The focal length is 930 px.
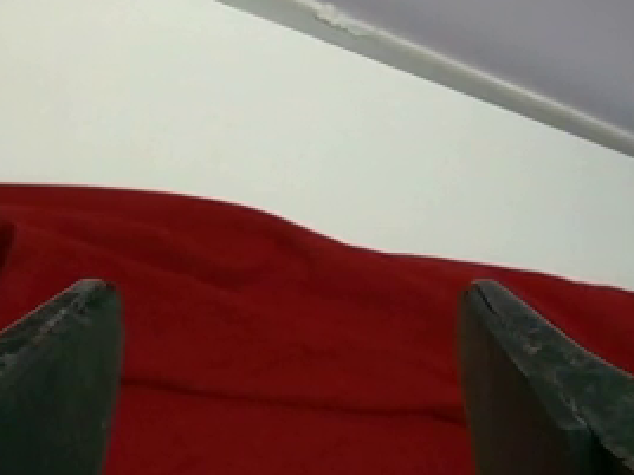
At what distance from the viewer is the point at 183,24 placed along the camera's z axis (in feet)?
1.83

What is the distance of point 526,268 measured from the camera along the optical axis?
679 millimetres

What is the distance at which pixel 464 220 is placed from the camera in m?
0.66

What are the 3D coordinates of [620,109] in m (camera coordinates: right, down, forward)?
(0.282, -0.119, 0.851)

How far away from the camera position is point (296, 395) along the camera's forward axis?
488 millimetres

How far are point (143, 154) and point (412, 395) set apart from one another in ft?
0.67

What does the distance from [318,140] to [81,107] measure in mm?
164

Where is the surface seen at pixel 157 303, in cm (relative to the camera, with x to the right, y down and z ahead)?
(-7.7, 3.1, 44.9)

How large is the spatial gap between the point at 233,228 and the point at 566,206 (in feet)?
1.18

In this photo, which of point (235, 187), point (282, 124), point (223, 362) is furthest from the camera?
point (282, 124)

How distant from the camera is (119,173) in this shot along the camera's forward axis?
1.583ft

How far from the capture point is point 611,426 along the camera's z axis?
85 millimetres

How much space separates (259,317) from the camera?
1.591 ft

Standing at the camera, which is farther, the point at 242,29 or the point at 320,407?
the point at 242,29

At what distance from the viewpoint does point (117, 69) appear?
1.672ft

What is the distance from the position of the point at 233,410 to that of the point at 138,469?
0.06m

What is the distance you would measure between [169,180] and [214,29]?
0.399ft

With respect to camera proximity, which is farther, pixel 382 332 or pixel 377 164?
pixel 377 164

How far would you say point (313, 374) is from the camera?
1.632 ft

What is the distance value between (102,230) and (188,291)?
53mm

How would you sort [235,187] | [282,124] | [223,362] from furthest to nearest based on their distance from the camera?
[282,124], [235,187], [223,362]

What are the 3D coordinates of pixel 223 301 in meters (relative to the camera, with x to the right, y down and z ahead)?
(-0.047, 0.032, 0.473)
